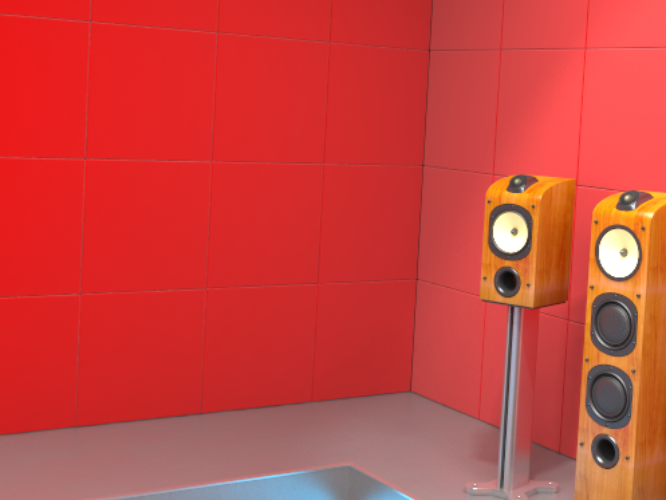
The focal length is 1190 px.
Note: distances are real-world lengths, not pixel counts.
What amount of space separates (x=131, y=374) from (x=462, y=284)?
1.38 m

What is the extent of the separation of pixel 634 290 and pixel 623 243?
141 mm

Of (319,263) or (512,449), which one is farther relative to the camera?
(319,263)

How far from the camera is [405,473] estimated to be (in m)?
4.12

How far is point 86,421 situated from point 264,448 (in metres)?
0.71

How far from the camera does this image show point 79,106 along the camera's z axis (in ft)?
14.3

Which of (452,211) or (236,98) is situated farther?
(452,211)

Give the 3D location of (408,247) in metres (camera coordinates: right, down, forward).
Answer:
(0.33, -0.01, 5.17)

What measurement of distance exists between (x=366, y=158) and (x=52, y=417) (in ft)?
5.32

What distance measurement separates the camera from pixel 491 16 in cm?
471

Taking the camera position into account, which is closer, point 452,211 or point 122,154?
point 122,154

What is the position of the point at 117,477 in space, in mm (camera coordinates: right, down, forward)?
(-699, 739, 3970)

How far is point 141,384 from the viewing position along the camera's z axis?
464 centimetres

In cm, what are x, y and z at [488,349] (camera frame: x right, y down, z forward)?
(63, 40, 479)

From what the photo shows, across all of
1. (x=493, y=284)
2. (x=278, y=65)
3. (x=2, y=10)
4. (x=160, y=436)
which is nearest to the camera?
(x=493, y=284)

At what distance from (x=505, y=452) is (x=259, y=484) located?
83cm

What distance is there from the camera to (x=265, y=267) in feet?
15.9

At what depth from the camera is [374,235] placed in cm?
508

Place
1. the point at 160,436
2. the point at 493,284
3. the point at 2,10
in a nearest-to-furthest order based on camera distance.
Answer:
the point at 493,284 < the point at 2,10 < the point at 160,436

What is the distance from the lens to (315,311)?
4.98m

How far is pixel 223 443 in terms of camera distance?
440 centimetres

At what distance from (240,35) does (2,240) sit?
1.19 metres

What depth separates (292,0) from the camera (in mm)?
4737
